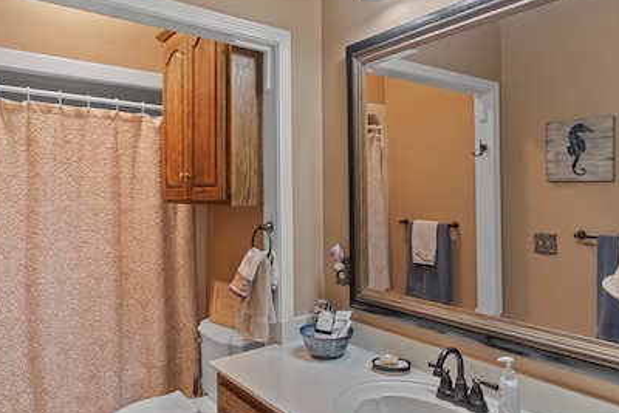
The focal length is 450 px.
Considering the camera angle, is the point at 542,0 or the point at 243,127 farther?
the point at 243,127

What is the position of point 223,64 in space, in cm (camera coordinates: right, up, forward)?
(-39, 64, 196)

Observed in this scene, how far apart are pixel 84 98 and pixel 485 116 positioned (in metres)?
2.15

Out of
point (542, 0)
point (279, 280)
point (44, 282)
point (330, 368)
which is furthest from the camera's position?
point (44, 282)

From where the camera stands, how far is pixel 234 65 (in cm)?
195

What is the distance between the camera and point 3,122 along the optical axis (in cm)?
222

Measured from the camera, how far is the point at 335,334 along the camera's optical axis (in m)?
1.68

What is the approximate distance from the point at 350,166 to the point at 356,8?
25.4 inches

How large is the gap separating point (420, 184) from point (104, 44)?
7.00ft

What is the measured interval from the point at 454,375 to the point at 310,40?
1.43 metres

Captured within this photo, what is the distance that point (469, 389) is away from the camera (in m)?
1.32

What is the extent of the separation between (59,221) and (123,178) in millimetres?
409

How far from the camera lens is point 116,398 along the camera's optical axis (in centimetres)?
259

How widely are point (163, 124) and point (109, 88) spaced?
0.48 meters

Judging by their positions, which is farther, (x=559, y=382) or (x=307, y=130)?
(x=307, y=130)

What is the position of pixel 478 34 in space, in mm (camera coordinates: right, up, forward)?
(524, 534, 1368)

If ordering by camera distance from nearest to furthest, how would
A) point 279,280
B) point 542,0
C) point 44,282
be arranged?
point 542,0 < point 279,280 < point 44,282

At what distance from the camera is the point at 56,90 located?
8.22 feet

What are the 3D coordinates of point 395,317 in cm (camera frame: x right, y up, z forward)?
(31, -40, 167)

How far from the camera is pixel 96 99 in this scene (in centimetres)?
251

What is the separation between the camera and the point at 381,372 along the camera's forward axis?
60.5 inches

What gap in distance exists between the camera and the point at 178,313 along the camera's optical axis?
9.17 feet

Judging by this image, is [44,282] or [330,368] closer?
[330,368]
